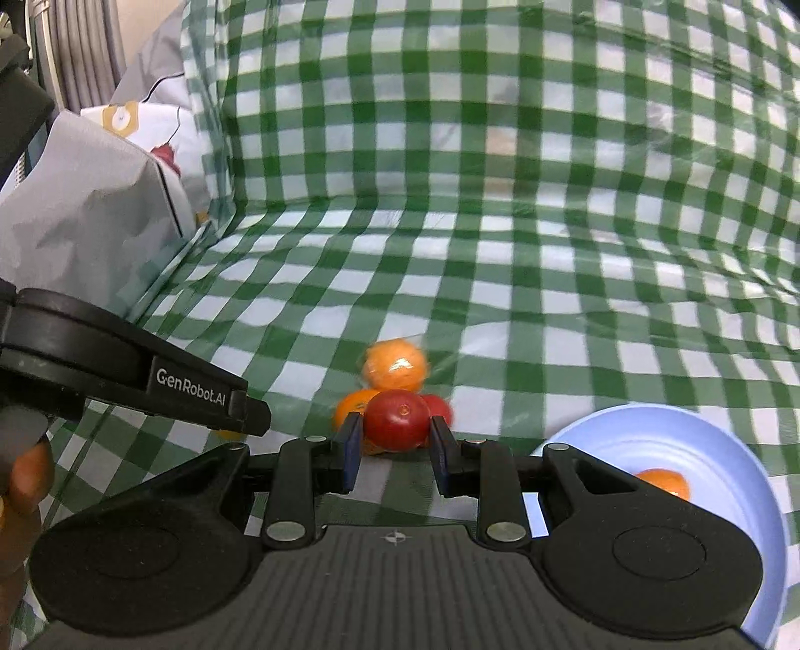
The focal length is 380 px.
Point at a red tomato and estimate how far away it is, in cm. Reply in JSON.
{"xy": [398, 419], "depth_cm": 13.6}
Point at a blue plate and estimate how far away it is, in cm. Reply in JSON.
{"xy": [664, 434], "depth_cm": 17.9}
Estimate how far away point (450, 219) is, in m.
0.392
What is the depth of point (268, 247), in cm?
38.6
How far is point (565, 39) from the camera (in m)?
0.267
